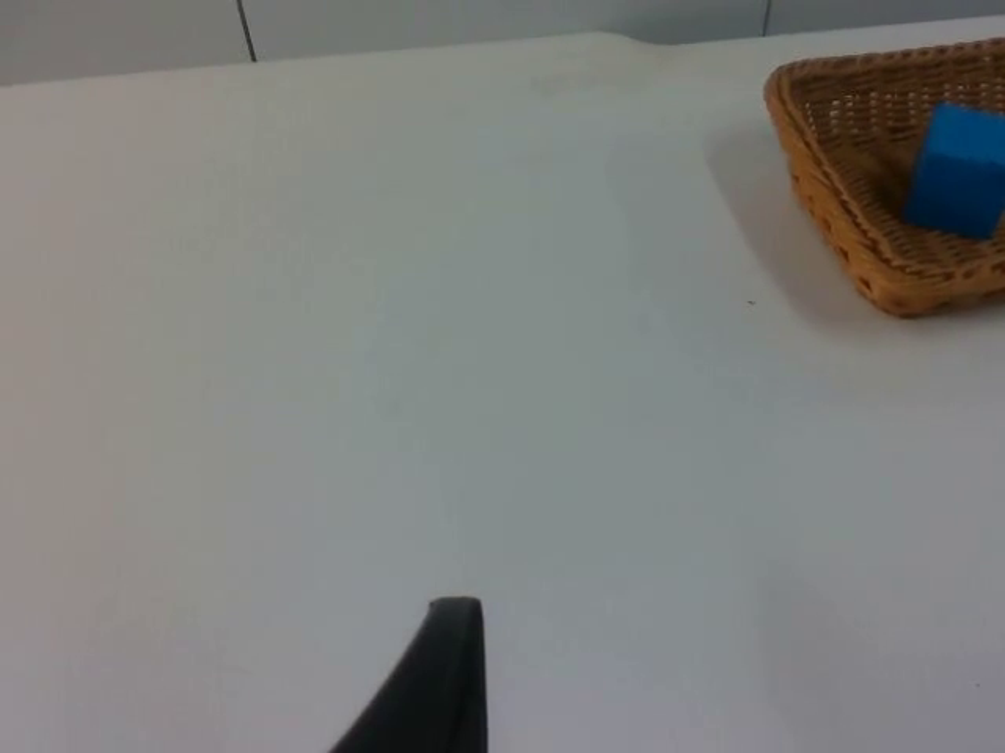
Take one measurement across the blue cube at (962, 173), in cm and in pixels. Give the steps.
Real span ≈ 6.9 cm
Opposite edges: (949, 231), (978, 110)
Span in pixels = √((978 - 949)² + (231 - 110)²) = 124 px
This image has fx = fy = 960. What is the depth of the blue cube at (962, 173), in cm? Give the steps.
Depth = focal length · real span / span in pixels = 960 · 6.9 / 124 = 53.4 cm
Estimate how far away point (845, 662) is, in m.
0.413
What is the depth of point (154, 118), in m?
0.695
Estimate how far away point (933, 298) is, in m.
0.521
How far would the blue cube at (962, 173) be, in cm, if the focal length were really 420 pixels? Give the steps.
Depth = focal length · real span / span in pixels = 420 · 6.9 / 124 = 23.4 cm
